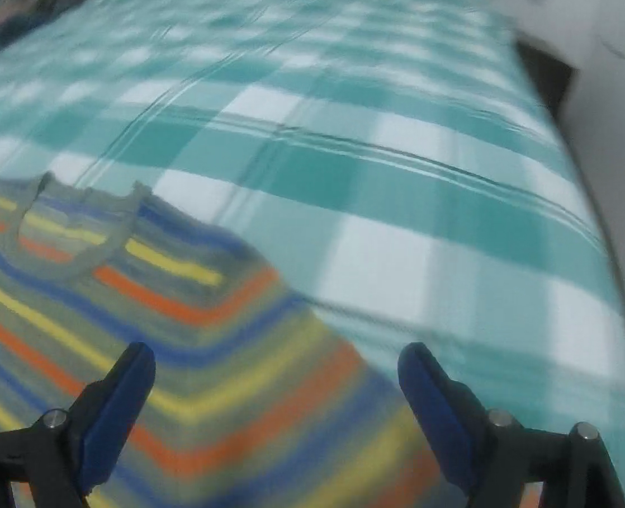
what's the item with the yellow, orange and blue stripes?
It's a striped shirt or sweater.
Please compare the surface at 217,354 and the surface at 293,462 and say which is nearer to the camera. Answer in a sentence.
The surface at 217,354 and the surface at 293,462 differ in depth, and the closer of them is the surface at 293,462.
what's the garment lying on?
on the checked cloth
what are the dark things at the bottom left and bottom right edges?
They're the gripper's two fingers, with blue inner pads.
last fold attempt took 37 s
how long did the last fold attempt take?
37 s
